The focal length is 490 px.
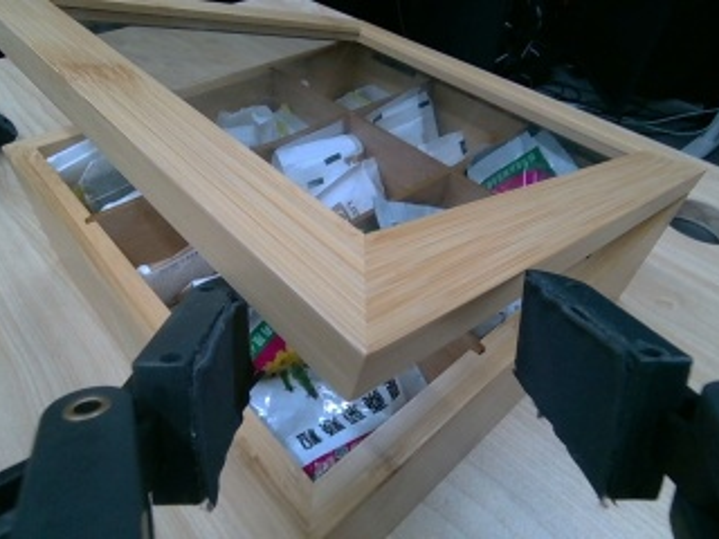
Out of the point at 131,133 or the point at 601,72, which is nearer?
the point at 131,133

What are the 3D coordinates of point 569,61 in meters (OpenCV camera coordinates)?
(0.836, -0.828, 1.964)

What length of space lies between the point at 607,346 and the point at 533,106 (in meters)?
0.223

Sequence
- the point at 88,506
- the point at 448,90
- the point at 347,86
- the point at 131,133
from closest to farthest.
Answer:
the point at 88,506
the point at 131,133
the point at 448,90
the point at 347,86

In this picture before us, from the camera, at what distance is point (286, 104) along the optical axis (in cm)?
29.0

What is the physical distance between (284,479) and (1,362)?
185 mm

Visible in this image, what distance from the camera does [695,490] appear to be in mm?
64

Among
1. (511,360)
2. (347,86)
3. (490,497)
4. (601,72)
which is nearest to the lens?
(511,360)

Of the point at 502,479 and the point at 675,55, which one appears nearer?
the point at 502,479

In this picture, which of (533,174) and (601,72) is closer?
(533,174)

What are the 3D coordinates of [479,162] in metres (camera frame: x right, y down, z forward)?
(0.057, -0.051, 0.234)

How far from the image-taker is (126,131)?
0.117m

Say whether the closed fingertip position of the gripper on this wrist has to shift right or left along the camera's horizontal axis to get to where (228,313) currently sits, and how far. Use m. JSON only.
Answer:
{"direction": "left", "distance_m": 0.027}

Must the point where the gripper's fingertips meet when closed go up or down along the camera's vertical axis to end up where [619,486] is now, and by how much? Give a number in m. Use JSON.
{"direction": "down", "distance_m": 0.025}

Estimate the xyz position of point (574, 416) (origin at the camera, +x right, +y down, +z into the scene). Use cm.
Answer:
(3.5, 2.4, 8.1)

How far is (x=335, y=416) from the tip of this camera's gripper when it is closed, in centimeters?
6.8

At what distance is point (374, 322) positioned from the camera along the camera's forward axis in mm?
80

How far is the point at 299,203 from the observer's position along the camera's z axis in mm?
103

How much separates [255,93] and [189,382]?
24.8 cm

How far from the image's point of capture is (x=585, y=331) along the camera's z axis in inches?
3.02

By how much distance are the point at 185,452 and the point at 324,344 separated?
0.026m

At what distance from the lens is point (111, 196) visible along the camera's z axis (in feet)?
0.796

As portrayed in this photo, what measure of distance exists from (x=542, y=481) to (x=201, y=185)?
186 millimetres

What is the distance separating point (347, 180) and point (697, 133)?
193.3cm

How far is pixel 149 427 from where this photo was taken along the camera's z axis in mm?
65

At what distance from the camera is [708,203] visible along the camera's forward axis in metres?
0.357

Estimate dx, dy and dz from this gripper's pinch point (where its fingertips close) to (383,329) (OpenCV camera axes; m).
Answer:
(-0.001, 0.003, -0.033)
